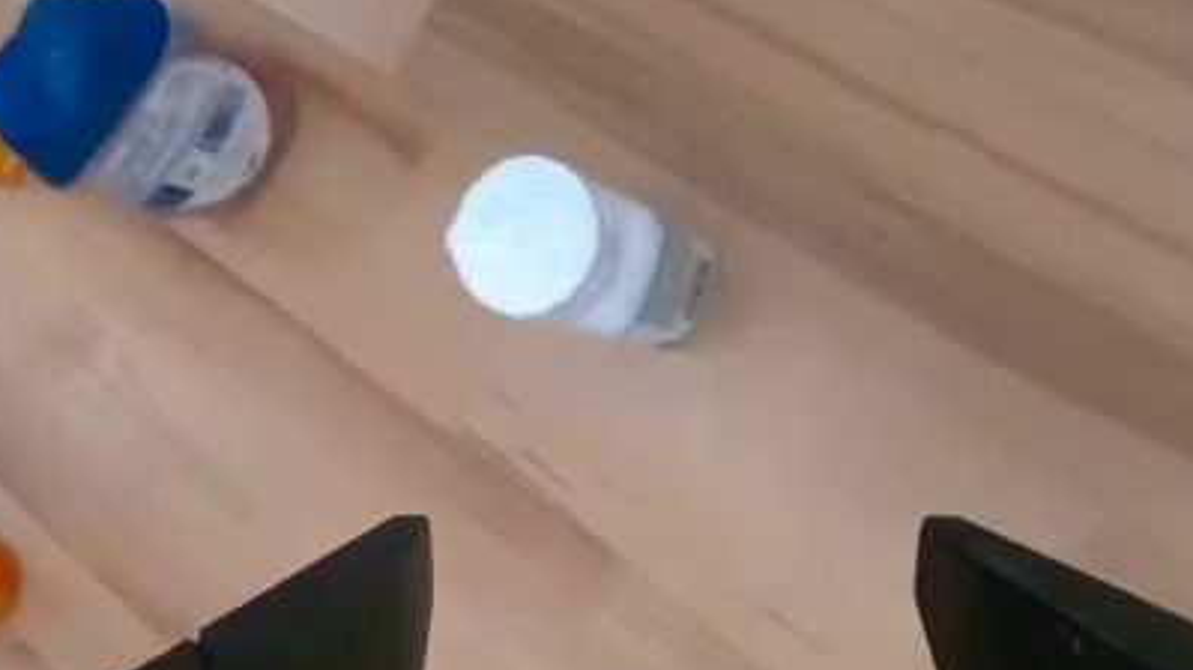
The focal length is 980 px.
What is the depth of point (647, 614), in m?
0.308
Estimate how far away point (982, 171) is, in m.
0.275
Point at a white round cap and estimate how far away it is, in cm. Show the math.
Location: (524, 231)
Edges: (470, 291), (582, 179)
Apparent size = sqrt((582 - 470)^2 + (291 - 179)^2) = 158 px
Physical size ≈ 3.8 cm
Distance from the camera = focal length * physical size / apparent size = 980 * 3.8 / 158 = 23.6 cm
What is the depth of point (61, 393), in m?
0.402
